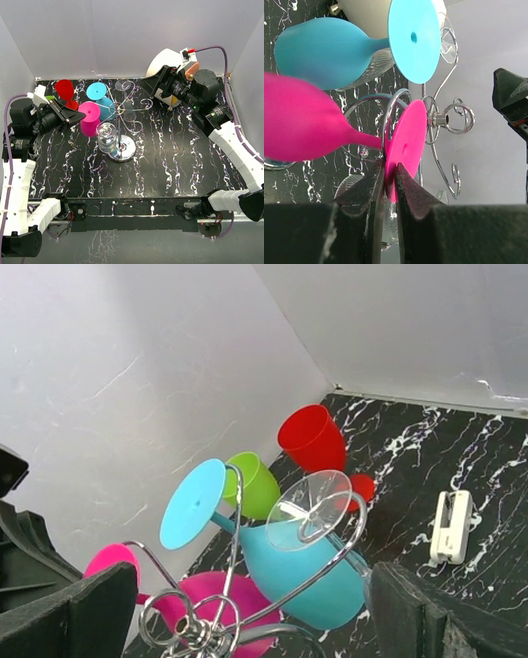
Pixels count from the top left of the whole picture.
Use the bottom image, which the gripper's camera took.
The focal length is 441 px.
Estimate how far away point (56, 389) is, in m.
0.656
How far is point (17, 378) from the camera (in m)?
0.623
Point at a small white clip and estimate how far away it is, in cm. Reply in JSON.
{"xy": [451, 526], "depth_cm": 55.7}
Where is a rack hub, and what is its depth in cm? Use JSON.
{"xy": [192, 633], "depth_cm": 25.8}
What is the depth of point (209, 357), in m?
0.781
